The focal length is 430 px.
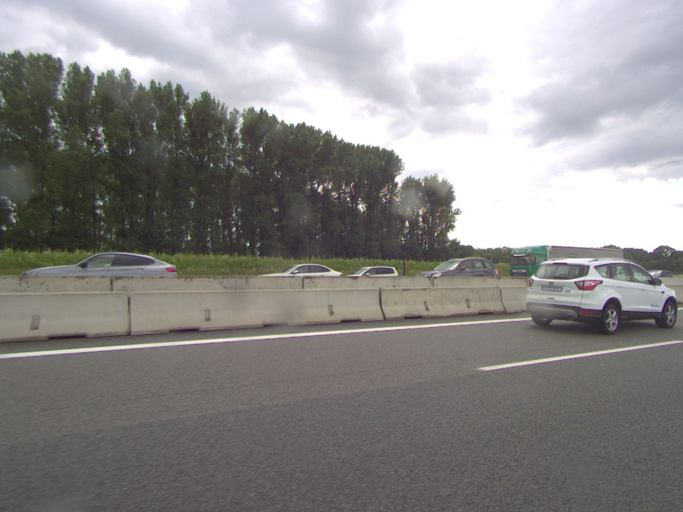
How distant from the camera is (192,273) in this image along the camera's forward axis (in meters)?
13.2

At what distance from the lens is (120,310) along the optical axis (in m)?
8.24

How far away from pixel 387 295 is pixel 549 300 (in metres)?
4.02

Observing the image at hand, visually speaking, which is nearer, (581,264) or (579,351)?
(579,351)

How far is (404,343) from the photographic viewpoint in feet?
25.0

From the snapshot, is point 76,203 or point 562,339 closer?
point 562,339

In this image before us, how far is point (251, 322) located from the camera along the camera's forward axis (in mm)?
9444

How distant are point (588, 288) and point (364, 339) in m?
5.28

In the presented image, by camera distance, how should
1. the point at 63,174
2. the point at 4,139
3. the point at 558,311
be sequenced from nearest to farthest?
the point at 558,311 → the point at 4,139 → the point at 63,174

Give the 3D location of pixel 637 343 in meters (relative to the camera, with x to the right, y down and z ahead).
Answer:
(5.52, 1.57, 8.28)

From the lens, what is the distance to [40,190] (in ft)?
248

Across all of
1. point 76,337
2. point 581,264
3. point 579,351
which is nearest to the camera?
point 579,351

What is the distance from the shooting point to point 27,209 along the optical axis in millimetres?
68116

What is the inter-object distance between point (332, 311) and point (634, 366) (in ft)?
20.1

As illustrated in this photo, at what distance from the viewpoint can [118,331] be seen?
8.10m

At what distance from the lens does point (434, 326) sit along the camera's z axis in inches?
389

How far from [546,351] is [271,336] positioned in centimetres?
485

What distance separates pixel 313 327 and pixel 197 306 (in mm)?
2463

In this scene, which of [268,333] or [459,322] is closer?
[268,333]

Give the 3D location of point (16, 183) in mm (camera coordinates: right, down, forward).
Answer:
(-53620, -11495, 69862)

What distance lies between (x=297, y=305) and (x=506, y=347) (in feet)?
15.4

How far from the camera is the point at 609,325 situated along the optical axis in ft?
33.3

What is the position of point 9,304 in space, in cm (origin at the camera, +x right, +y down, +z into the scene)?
(-577, 82, 736)
